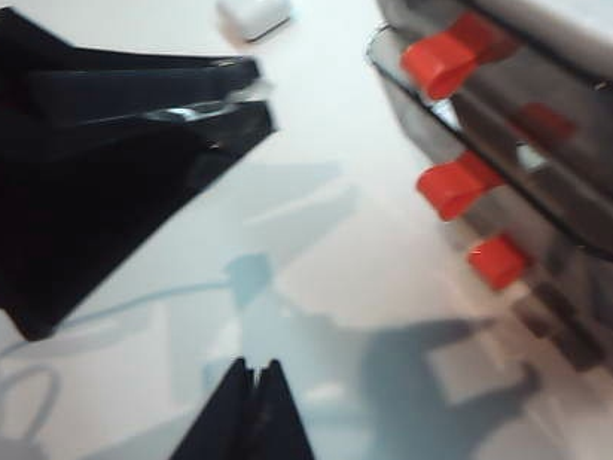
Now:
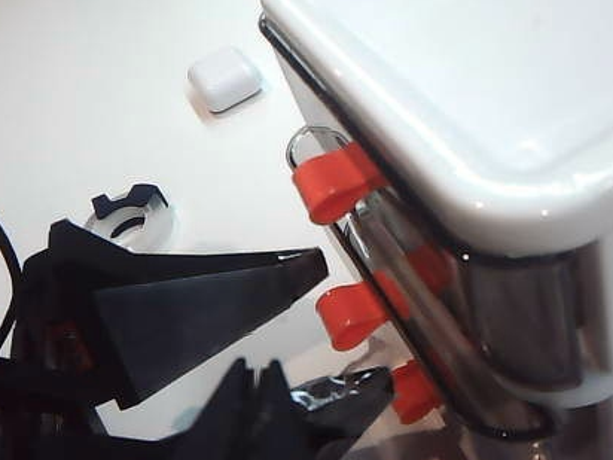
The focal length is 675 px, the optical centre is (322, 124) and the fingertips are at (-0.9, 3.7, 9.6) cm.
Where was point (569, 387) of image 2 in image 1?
out of view
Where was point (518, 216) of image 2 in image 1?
out of view
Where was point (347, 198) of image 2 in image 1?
[455, 75]
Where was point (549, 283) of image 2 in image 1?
out of view
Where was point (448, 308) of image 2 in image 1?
[563, 159]
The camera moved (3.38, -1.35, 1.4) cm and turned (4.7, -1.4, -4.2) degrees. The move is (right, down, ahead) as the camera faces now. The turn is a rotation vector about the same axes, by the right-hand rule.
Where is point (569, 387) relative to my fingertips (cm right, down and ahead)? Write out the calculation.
In image 1: out of view, so can't triangulate
Depth ≈ 13.4 cm
Right of the camera = (x − centre x) × depth ÷ focal length = (569 − 322) × 13.4 ÷ 675 = 4.9 cm
Down from the camera = (y − centre y) × depth ÷ focal length = (387 − 124) × 13.4 ÷ 675 = 5.2 cm
From the fingertips = (right, down, depth) − fingertips = (4.9, 5.2, 13.4) − (-0.9, 3.7, 9.6) = (5.8, 1.5, 3.8) cm
Would closing now pinch that exact spot? no
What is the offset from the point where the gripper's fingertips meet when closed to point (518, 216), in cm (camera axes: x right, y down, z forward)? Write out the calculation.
In image 1: out of view, so can't triangulate
Depth ≈ 10.7 cm
Right of the camera = (x − centre x) × depth ÷ focal length = (518 − 322) × 10.7 ÷ 675 = 3.1 cm
Down from the camera = (y − centre y) × depth ÷ focal length = (216 − 124) × 10.7 ÷ 675 = 1.5 cm
From the fingertips = (right, down, depth) − fingertips = (3.1, 1.5, 10.7) − (-0.9, 3.7, 9.6) = (4.0, -2.2, 1.1) cm
Would closing now pinch that exact spot? no
